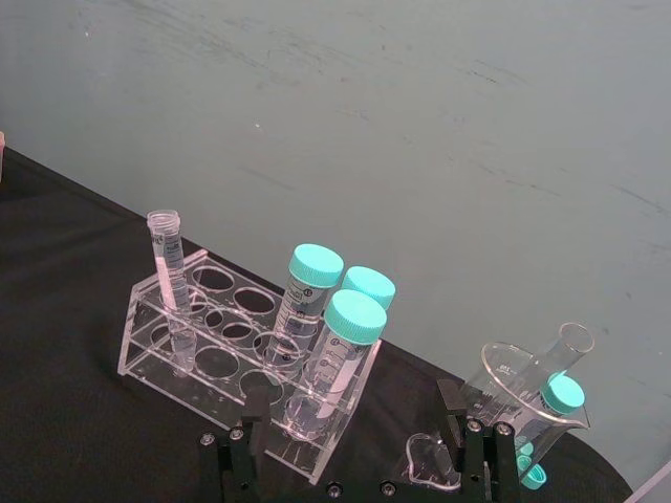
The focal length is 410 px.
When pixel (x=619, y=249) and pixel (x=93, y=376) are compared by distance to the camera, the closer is pixel (x=93, y=376).
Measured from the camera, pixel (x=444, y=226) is 73 centimetres away.
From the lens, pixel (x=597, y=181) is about 63 centimetres away.
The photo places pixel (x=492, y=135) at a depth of 65 centimetres.
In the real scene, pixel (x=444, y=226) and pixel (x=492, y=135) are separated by 17 centimetres, point to point.
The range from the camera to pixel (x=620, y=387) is 73 centimetres.
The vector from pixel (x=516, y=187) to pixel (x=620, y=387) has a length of 42 centimetres.
